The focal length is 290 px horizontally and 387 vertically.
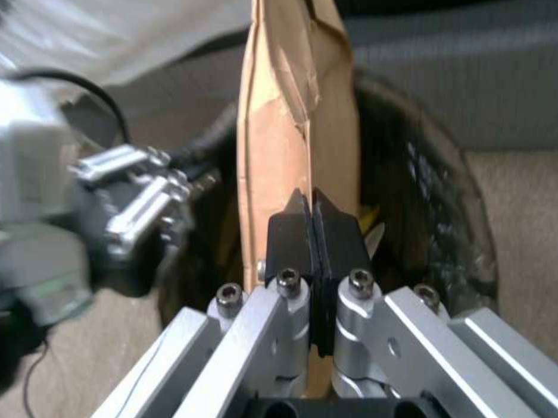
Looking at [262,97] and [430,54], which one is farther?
[430,54]

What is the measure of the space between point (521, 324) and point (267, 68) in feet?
1.282

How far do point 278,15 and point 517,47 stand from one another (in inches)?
12.23

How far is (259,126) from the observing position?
16.0 cm

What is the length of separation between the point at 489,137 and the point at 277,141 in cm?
40.3

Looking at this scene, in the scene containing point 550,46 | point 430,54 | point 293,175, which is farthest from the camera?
point 430,54

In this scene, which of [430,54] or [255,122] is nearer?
[255,122]

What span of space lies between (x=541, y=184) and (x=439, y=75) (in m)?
0.180

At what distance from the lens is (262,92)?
0.519ft

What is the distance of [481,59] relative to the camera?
34.3 cm

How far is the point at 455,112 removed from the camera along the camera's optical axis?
0.402 metres

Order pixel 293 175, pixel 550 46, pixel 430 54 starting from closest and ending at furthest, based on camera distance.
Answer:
pixel 293 175, pixel 550 46, pixel 430 54

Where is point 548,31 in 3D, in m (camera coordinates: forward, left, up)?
(0.297, -0.281, 0.139)

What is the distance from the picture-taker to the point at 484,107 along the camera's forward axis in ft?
1.244

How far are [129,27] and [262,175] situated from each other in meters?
0.391

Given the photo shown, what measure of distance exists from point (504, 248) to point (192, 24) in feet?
1.626

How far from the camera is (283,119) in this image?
154 mm

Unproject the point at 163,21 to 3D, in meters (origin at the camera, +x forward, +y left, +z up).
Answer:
(0.422, 0.168, 0.205)

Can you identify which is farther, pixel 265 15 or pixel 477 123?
pixel 477 123

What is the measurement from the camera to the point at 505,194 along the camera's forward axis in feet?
1.339

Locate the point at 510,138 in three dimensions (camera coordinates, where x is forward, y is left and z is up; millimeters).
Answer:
(403, -328, 75)

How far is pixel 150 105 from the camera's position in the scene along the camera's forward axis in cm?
66.1

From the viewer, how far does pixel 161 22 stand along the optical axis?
42.4 cm
